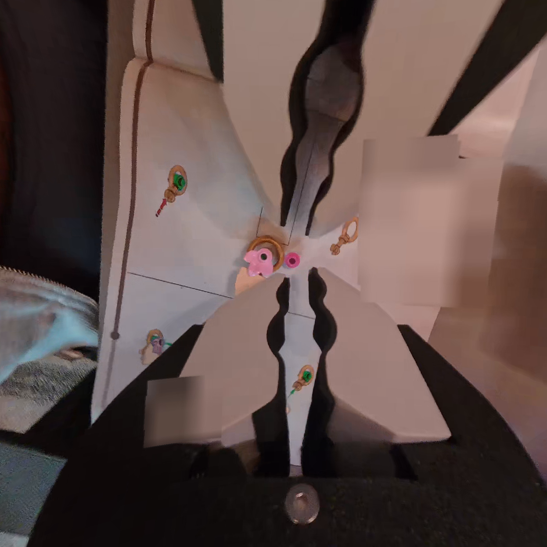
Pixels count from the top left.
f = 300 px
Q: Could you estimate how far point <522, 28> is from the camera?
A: Approximately 2.6 inches.
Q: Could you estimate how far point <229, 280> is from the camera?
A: Approximately 6.4 inches.
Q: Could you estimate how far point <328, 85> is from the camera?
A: Approximately 5.7 inches.
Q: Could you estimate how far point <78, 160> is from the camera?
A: Approximately 8.3 inches.
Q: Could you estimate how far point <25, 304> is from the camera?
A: Approximately 7.9 inches.
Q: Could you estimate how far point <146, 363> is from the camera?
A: Approximately 6.8 inches.
